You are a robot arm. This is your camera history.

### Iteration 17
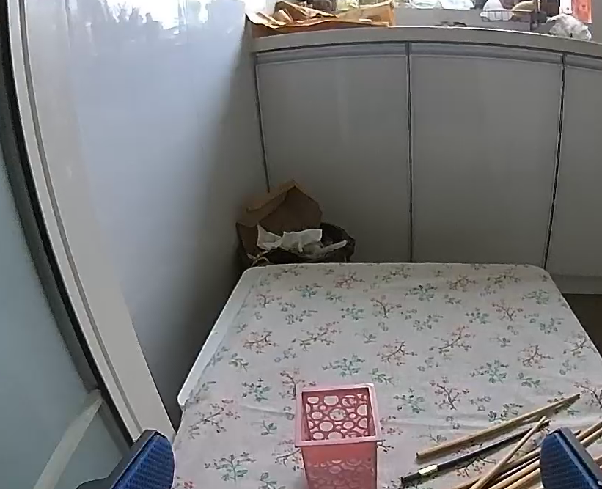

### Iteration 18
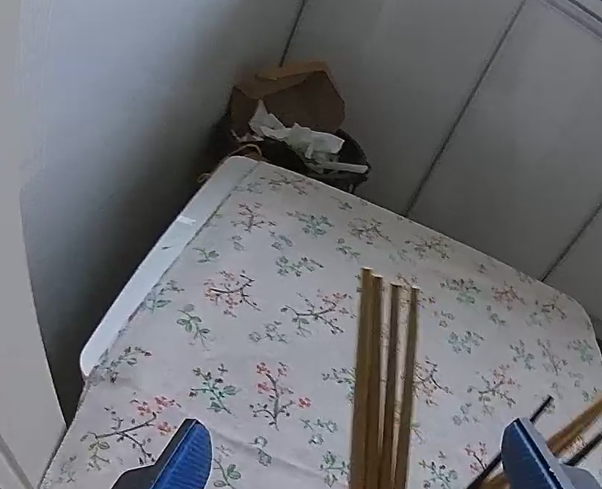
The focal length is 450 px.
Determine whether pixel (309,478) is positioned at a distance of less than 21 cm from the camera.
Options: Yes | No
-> No
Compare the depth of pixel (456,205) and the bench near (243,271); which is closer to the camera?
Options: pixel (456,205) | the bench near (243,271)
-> the bench near (243,271)
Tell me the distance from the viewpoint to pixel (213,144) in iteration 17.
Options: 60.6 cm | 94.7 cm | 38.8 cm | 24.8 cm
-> 94.7 cm
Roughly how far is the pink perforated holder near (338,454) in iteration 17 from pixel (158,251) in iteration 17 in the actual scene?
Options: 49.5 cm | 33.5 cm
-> 49.5 cm
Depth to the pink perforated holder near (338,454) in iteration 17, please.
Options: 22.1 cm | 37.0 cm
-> 37.0 cm
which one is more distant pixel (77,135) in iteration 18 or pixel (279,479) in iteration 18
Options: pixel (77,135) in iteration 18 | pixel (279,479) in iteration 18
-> pixel (77,135) in iteration 18
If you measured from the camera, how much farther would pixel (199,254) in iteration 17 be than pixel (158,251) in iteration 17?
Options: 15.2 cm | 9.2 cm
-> 15.2 cm
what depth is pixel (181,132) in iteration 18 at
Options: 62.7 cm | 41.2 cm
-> 62.7 cm
